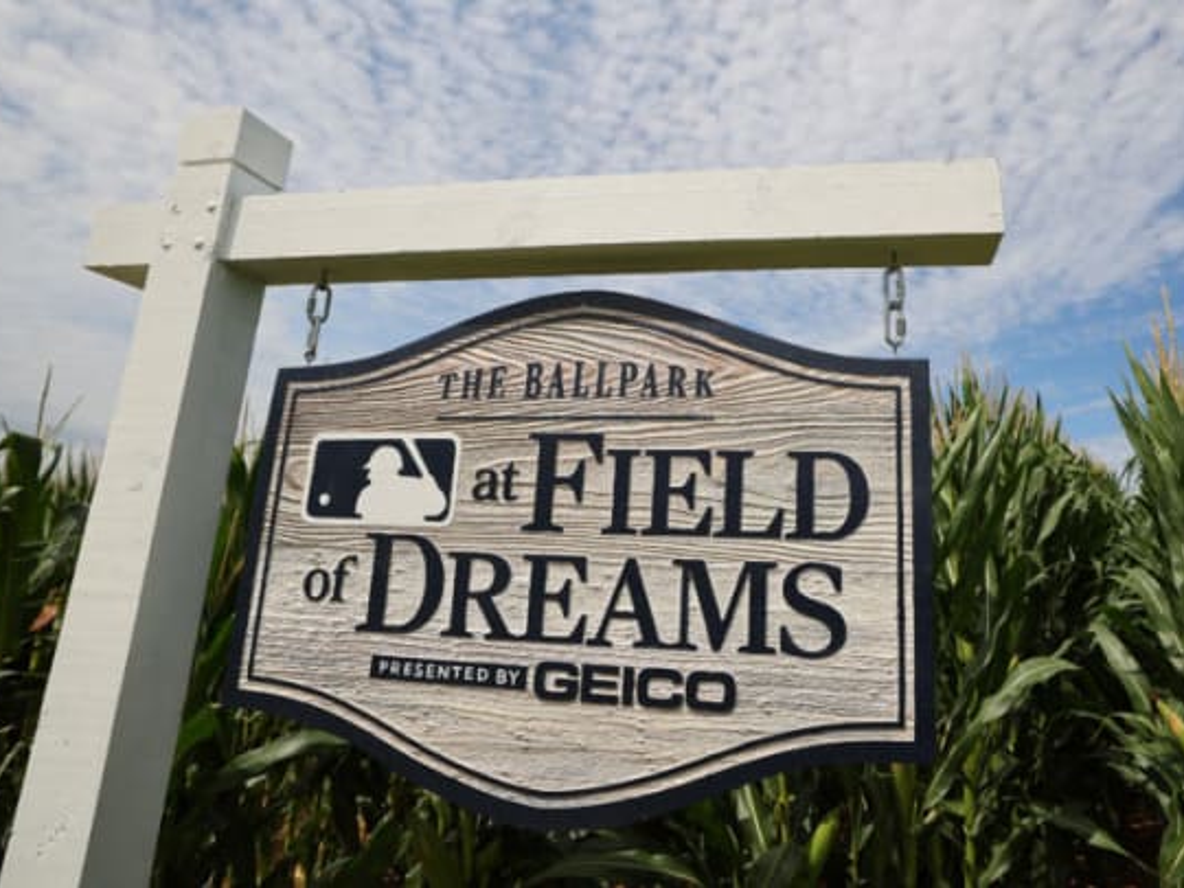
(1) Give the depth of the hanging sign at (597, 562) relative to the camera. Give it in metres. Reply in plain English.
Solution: The range from the camera to the hanging sign at (597, 562) is 1.27 meters.
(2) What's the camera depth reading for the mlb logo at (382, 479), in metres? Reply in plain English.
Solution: Along the camera's viewing axis, the mlb logo at (382, 479) is 1.37 meters out.
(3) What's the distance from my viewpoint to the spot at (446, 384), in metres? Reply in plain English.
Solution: From the lens, the spot at (446, 384) is about 1.38 meters away.
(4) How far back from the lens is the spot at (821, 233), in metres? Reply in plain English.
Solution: From the viewpoint of this photo, the spot at (821, 233) is 1.28 meters away.
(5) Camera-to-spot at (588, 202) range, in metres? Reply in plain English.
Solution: In camera coordinates, the spot at (588, 202) has a depth of 1.36 meters.
